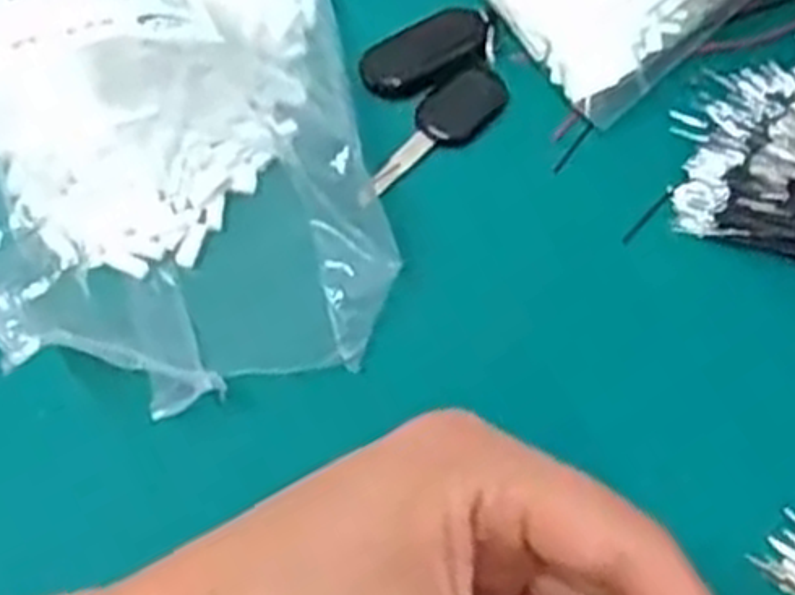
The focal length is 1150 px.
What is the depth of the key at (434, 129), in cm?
47.8
